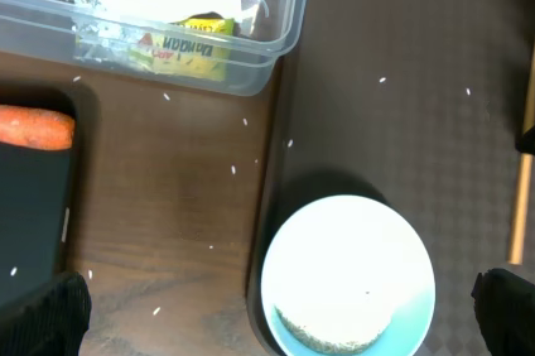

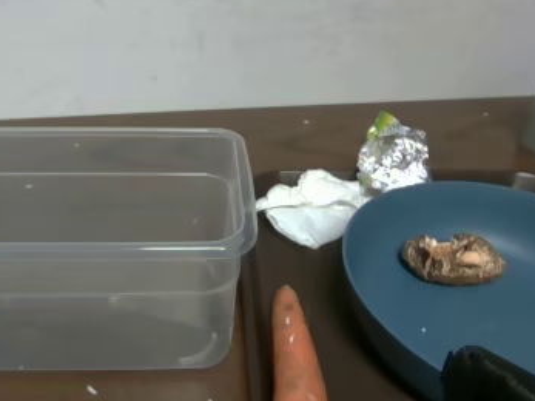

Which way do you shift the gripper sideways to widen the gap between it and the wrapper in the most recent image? left
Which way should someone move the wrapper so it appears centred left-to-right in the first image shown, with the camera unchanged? right
